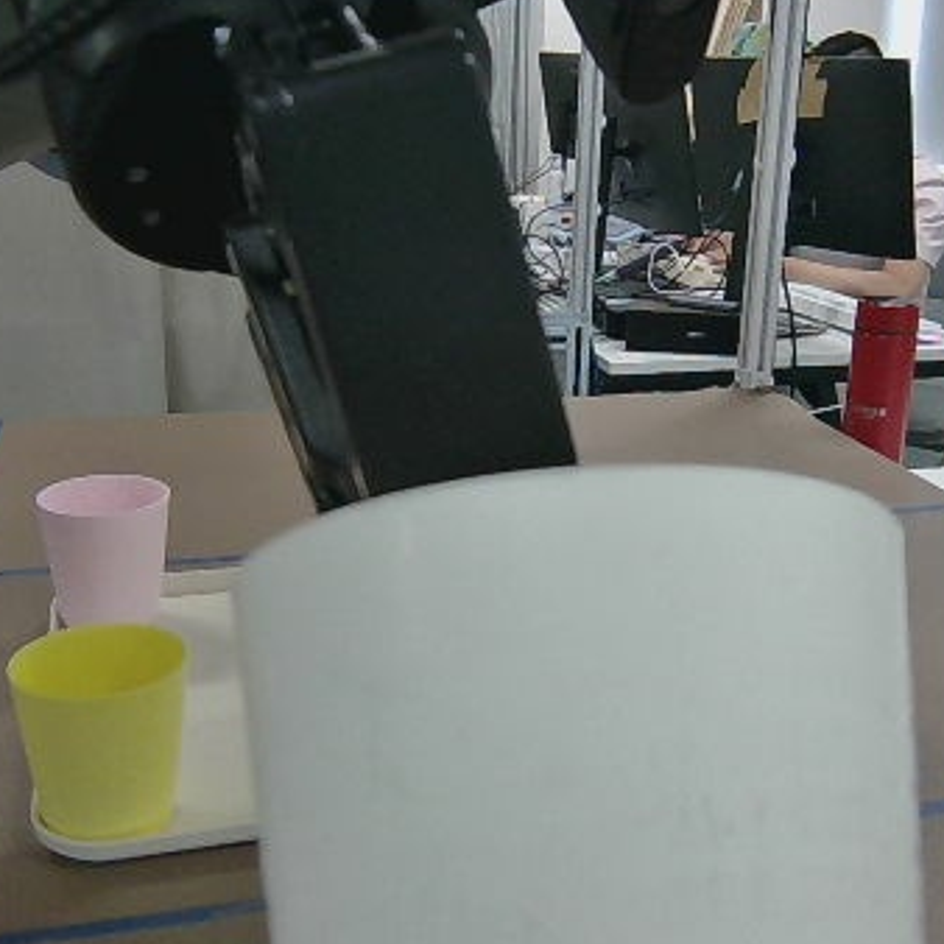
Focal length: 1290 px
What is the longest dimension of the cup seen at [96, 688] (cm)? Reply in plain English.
In the real world, the longest dimension of the cup seen at [96, 688] is about 9.7 centimeters.
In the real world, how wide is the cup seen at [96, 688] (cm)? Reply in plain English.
A gripper closing on the cup seen at [96, 688] needs an opening of about 6.8 centimeters.
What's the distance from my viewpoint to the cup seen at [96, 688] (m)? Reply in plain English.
The distance between the lens and the cup seen at [96, 688] is 0.610 meters.
